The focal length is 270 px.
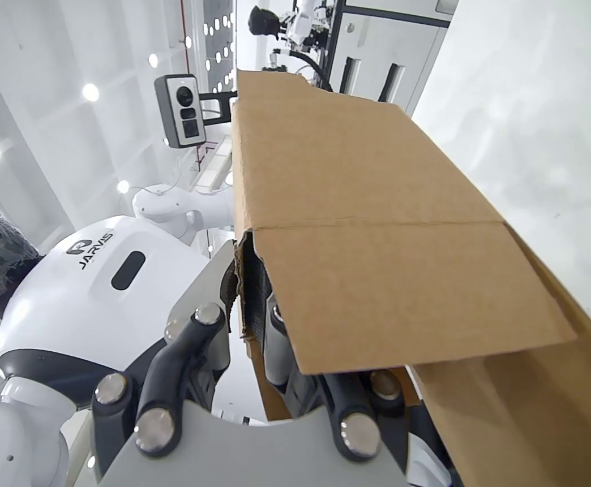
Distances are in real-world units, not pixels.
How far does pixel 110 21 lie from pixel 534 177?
5469 mm

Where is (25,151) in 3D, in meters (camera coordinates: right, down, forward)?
(-3.037, -1.043, 2.644)

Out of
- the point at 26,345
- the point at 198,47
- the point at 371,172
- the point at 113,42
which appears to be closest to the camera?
the point at 371,172

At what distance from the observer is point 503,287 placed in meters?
0.080

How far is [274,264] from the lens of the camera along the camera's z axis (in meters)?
0.076

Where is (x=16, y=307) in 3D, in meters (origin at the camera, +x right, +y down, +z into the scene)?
(-0.379, 0.087, 0.314)

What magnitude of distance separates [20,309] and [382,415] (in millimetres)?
453

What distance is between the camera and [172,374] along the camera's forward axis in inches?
2.54

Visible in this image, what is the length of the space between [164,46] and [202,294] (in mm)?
6423

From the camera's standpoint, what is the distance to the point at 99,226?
1.257 ft

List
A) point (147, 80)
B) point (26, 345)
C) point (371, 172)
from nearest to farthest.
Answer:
point (371, 172), point (26, 345), point (147, 80)

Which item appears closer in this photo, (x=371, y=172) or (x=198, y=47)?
(x=371, y=172)

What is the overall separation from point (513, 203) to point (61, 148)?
443.8cm

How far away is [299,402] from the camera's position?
0.261 feet

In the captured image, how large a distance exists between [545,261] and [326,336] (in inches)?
11.57

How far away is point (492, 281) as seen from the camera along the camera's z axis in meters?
0.081

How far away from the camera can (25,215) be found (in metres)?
2.761

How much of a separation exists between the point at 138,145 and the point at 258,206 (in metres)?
5.408

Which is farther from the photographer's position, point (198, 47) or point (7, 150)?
point (198, 47)

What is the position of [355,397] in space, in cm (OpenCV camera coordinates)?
(1.4, 3.7, 6.5)

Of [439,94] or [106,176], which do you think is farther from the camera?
[106,176]

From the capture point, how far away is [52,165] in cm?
301.0

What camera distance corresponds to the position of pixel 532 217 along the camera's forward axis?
0.936ft
